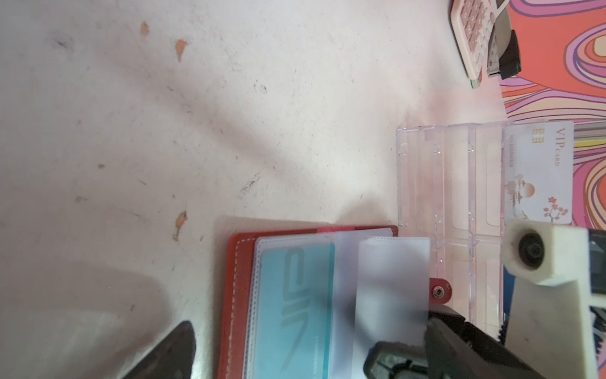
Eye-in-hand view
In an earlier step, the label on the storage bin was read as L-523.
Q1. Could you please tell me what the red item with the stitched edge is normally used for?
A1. Storing and carrying cards.

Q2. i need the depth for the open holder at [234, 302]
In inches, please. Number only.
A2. 4.6

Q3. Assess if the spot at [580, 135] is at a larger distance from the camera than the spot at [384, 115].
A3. Yes.

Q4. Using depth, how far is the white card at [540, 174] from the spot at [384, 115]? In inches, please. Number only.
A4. 6.3

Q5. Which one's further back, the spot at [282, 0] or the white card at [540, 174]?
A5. white card at [540, 174]

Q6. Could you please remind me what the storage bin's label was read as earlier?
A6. The storage bin's label was read as L-523.

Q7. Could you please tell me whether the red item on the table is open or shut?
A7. The red item is lying open.

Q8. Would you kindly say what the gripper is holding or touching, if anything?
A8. The gripper is holding a plain white card.

